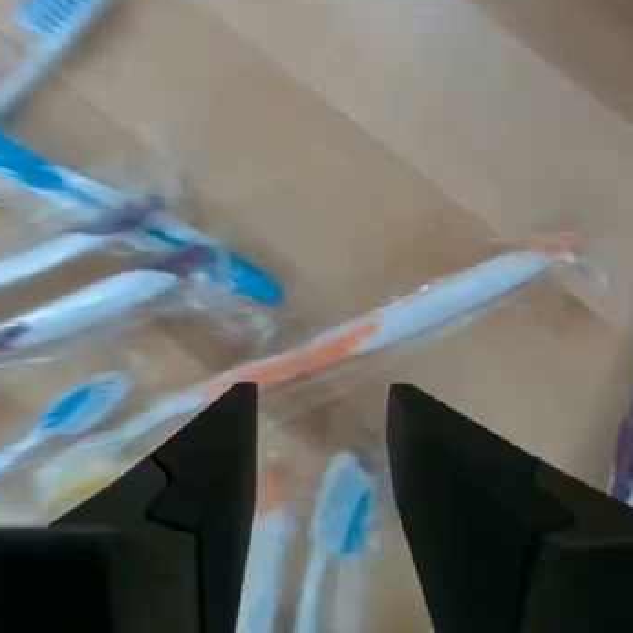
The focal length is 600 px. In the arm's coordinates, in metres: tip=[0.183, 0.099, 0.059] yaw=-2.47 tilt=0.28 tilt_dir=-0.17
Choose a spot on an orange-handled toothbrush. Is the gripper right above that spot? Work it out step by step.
Orange-handled toothbrush: at (414, 321)
Spot straight below the gripper: (348, 333)
Offset right in the image ~ 0.019 m
Offset up in the image ~ 0.005 m
Image right, in the arm's axes = (cos(yaw), sin(yaw)) = (cos(-2.47), sin(-2.47)) = (-0.783, -0.622)
Image up, in the arm's axes = (-sin(yaw), cos(yaw)) = (0.622, -0.783)
Move = offset right * image right + offset up * image up = 0.019 * (-0.783, -0.622) + 0.005 * (0.622, -0.783) = (-0.012, -0.016) m
Target = tip + move = (0.183, 0.099) + (-0.012, -0.016) = (0.171, 0.083) m
Distance to move = sqrt((-0.012)**2 + (-0.016)**2) = 0.02000 m
Lined up (within 0.02 m)? 0.02000 >= 0.02, so no
